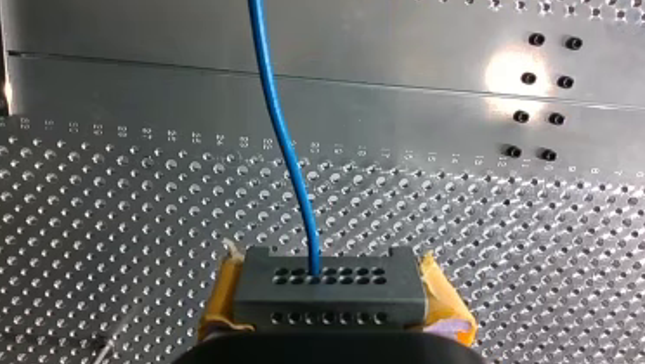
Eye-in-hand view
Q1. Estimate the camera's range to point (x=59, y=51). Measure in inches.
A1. About 16.4 inches

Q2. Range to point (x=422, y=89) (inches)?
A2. About 16.9 inches

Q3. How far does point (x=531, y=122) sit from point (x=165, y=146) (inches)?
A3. About 12.0 inches

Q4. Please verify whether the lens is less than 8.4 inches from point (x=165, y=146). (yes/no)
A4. No

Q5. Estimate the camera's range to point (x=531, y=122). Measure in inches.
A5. About 17.2 inches

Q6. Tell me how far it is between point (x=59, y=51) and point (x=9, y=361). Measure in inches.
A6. About 11.7 inches

